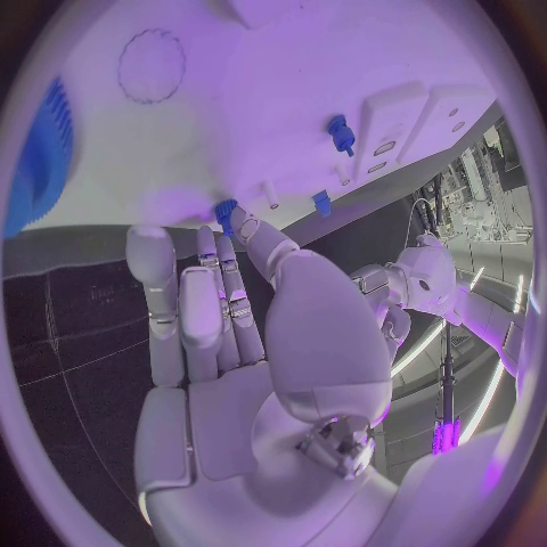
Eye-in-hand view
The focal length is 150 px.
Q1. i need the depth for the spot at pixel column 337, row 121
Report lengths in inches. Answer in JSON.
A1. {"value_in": 2.9}

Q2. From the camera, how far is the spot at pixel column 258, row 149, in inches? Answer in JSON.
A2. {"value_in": 3.3}

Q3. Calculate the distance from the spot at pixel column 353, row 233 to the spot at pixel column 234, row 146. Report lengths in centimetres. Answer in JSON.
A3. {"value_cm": 62.0}

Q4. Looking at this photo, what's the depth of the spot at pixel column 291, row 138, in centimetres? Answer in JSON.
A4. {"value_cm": 8.4}

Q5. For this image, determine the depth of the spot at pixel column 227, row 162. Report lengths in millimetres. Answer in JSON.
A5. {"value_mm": 84}

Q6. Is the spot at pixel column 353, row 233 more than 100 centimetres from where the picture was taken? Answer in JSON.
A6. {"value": false}

